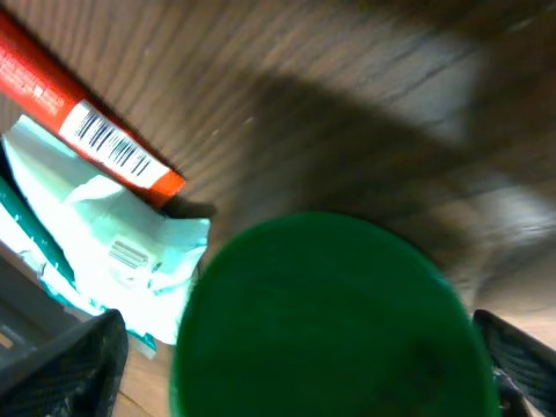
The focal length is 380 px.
By my estimate, pixel (1, 127) is 17.6 centimeters from the camera.
By my estimate, pixel (111, 235) is 13.1 centimeters from the camera.
By my estimate, pixel (402, 169) is 8.0 centimeters from the camera.
By my estimate, pixel (379, 227) is 9.3 centimeters from the camera.
